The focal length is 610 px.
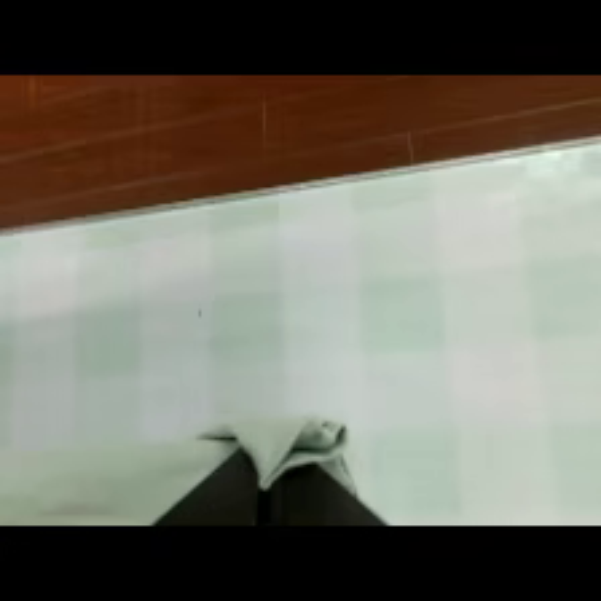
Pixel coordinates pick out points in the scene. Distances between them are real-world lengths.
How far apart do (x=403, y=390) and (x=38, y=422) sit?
0.655 feet

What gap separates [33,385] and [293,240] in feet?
0.55

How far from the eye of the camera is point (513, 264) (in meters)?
0.30

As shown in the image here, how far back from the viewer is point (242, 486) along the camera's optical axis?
15.1 cm

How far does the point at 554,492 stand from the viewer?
271 mm

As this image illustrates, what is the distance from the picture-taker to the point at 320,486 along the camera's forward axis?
0.15 m

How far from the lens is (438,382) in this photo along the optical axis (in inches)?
11.60

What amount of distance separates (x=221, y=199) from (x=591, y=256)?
193 millimetres

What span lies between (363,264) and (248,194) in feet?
0.26

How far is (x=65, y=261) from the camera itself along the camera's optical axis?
364 mm

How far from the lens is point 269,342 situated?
32.0cm

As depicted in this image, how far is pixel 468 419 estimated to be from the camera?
0.29 meters

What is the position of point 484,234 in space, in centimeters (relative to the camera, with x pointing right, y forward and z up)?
(11.1, 30.6, 4.9)

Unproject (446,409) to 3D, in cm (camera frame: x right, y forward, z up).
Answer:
(8.8, 29.1, -3.6)

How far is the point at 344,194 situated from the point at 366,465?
143 mm

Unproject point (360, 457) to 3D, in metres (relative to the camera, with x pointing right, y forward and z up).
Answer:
(0.048, 0.295, -0.059)

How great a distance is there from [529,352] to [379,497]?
0.320 ft

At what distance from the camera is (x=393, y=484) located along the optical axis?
0.29 metres
